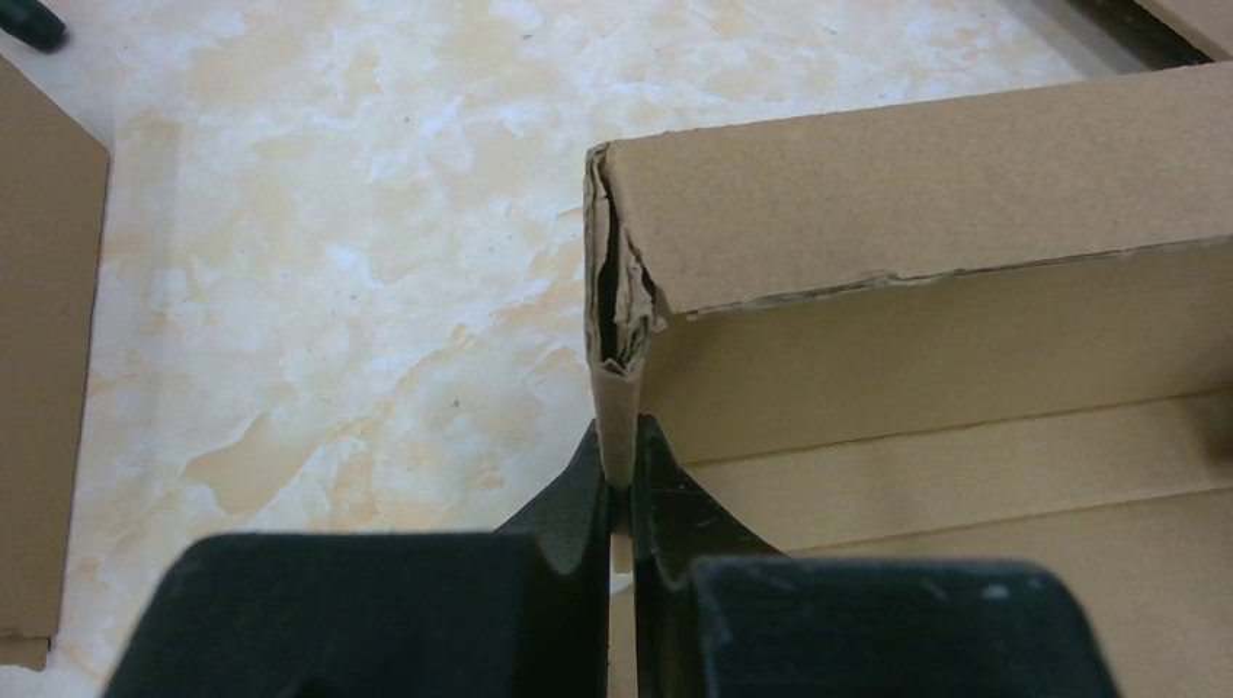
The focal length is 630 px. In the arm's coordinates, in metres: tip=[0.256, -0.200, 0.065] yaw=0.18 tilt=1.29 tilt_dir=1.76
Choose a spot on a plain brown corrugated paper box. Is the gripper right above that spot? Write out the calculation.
Plain brown corrugated paper box: at (53, 160)
Where the gripper would land: (626, 430)
Offset right in the picture ≈ -0.201 m
Offset up in the picture ≈ 0.105 m
Picture right, in the arm's axes = (cos(yaw), sin(yaw)) = (cos(0.18), sin(0.18)) = (0.984, 0.179)
Picture up, in the arm's axes = (-sin(yaw), cos(yaw)) = (-0.179, 0.984)
Move = offset right × picture right + offset up × picture up = -0.201 × (0.984, 0.179) + 0.105 × (-0.179, 0.984) = (-0.217, 0.067) m
Goal = tip + move = (0.256, -0.200) + (-0.217, 0.067) = (0.039, -0.133) m
Length of the move = √((-0.217)² + 0.067²) = 0.227 m
Lined up (within 0.02 m)? 0.227 ≥ 0.02, so no
